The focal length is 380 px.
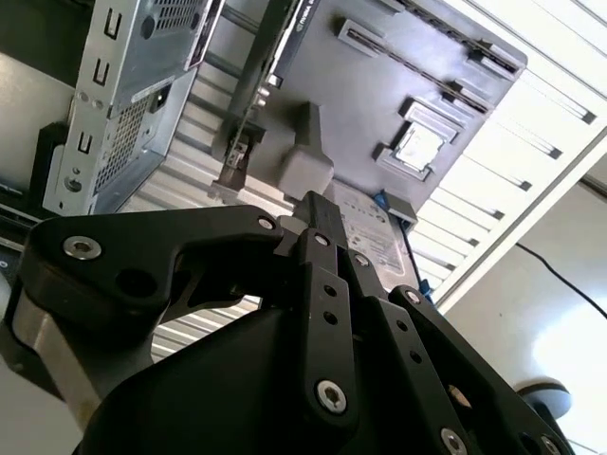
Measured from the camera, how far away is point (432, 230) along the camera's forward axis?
0.412 m

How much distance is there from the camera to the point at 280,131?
34.9 cm

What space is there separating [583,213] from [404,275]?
135.1 centimetres

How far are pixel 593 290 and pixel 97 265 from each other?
1.885 metres

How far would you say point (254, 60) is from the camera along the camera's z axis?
1.050ft

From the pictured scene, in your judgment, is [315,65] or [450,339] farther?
[315,65]

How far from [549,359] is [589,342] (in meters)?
0.181

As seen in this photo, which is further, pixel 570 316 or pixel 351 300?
pixel 570 316

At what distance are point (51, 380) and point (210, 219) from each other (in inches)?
1.92

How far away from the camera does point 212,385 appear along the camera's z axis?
62 millimetres

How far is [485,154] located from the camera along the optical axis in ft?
1.197

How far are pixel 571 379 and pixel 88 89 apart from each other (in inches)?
90.53

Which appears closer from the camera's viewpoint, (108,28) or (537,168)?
(108,28)

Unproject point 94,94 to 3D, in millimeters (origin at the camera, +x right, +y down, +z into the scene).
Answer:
(-97, -62, 174)

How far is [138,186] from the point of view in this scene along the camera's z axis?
0.307 meters

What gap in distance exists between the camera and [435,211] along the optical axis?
0.399 meters

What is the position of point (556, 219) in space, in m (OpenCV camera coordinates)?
(0.893, -0.026, 1.307)

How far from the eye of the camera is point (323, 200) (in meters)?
0.157

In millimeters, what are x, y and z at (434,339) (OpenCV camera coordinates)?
(37, 32, 105)

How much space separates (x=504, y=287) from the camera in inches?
58.79

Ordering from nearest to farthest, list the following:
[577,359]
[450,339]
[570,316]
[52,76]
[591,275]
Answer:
[450,339], [52,76], [591,275], [570,316], [577,359]

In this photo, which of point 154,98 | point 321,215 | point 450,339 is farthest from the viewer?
point 154,98

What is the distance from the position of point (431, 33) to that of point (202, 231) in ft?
0.964
